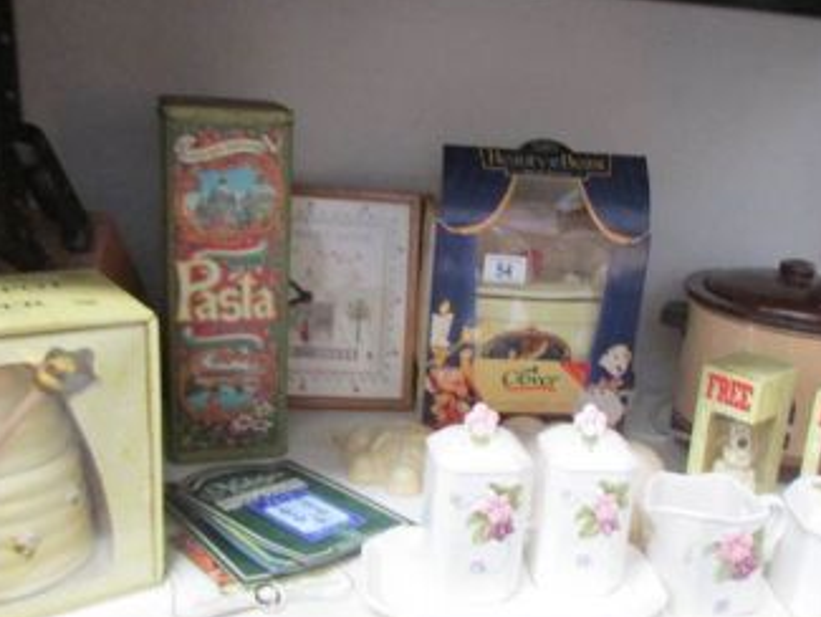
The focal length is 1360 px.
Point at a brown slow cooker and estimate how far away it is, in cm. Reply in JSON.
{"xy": [779, 332], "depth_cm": 121.2}
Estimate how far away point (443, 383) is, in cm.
124.6
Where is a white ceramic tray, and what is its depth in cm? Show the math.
Location: (524, 610)
Edge pixels: (362, 582), (660, 610)
Span in the image = sqrt((660 - 362)^2 + (610 - 582)^2) = 299 px
True span: about 22.8 cm
Distance from the camera = focal length * true span / span in the image = 1360 * 22.8 / 299 = 103.7 cm
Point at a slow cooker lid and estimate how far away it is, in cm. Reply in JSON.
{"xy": [794, 299], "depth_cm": 123.2}
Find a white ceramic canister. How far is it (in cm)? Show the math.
Location: (478, 507)
Edge pixels: (476, 408), (478, 600)
Span in the image = sqrt((478 - 476)^2 + (600 - 408)^2) = 192 px
True span: about 14.3 cm
Distance from the camera = focal length * true span / span in the image = 1360 * 14.3 / 192 = 101.3 cm
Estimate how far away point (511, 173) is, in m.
1.225
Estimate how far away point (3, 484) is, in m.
0.960
